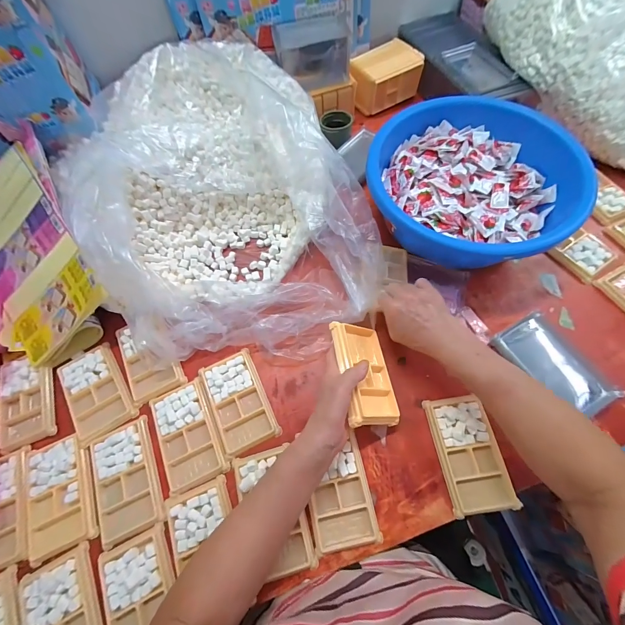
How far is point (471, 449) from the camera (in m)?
0.385
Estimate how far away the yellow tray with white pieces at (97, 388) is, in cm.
44.9
